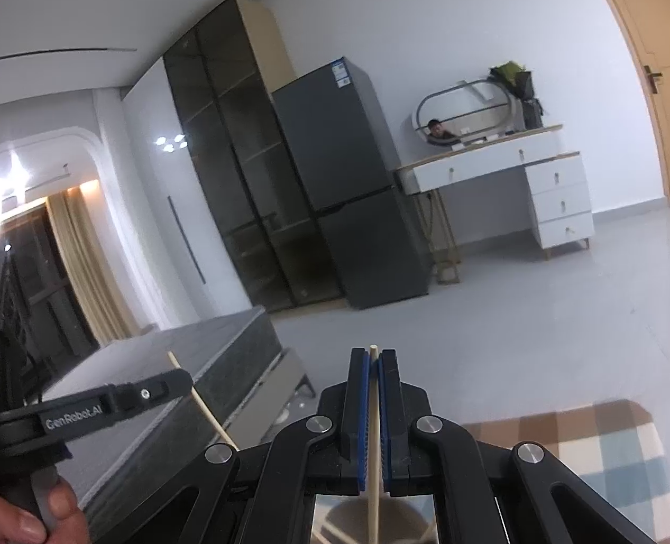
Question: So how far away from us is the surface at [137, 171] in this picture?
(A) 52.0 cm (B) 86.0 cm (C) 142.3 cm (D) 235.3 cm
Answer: (D) 235.3 cm

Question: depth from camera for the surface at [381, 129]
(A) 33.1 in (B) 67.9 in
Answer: (B) 67.9 in

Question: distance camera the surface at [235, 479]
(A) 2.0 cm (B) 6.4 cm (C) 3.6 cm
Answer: (B) 6.4 cm

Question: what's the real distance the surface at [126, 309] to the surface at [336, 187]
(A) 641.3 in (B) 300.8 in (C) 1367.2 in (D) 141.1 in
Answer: (D) 141.1 in

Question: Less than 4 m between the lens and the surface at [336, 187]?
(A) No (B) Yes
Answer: (B) Yes

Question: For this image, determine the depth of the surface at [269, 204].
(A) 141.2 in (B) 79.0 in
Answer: (B) 79.0 in

